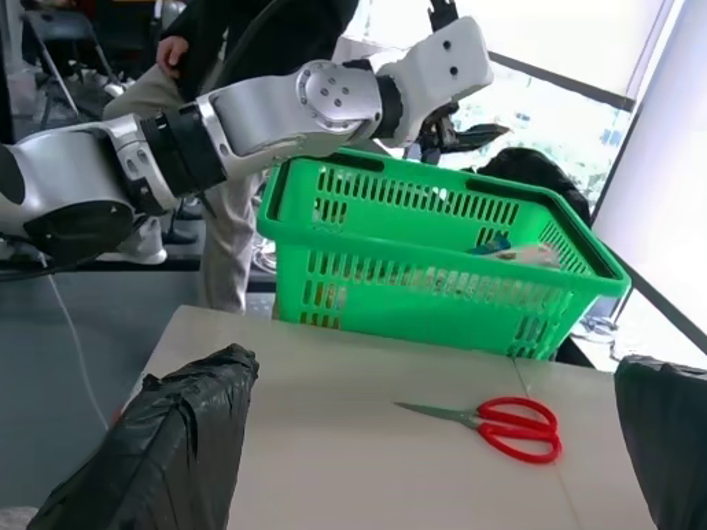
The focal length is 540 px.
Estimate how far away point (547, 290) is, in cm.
54.9
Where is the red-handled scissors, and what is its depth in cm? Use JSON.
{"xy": [496, 424], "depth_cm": 48.7}
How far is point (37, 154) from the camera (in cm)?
31.1
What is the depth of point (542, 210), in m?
0.75
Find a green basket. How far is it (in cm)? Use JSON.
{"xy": [429, 289], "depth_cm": 54.9}
